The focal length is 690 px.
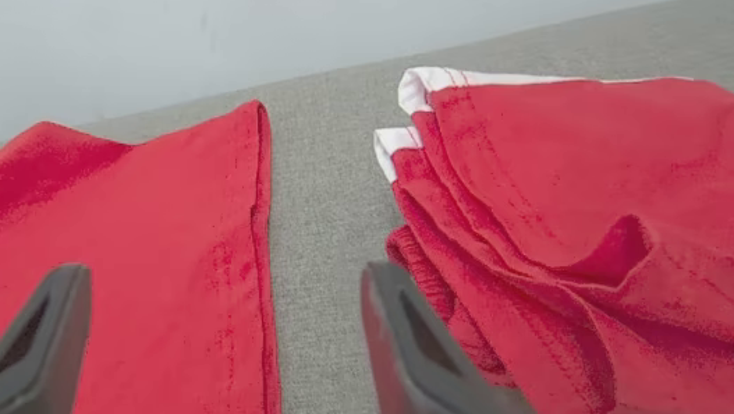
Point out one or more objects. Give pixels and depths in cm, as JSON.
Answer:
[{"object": "hem", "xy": [250, 339], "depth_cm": 25.0}]

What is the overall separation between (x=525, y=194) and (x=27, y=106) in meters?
0.509

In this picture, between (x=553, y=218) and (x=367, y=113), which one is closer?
(x=553, y=218)

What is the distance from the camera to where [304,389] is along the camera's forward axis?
23.7cm

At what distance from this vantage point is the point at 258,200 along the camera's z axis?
318 millimetres

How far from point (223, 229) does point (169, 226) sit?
1.23 inches

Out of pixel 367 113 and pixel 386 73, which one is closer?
pixel 367 113

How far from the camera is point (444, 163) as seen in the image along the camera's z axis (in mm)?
256

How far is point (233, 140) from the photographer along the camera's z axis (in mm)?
362

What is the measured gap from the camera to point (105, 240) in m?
0.309

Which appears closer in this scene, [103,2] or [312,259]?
[312,259]

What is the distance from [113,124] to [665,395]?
368 mm

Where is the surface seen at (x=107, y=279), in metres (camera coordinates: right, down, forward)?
(-0.113, 0.032, 0.286)

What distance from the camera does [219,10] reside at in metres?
0.563

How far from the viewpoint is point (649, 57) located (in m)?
0.407

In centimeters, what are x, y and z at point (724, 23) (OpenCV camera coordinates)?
(20.8, -10.8, 43.8)

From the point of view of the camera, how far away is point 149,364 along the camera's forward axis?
0.247 metres

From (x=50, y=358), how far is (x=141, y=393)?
0.169m
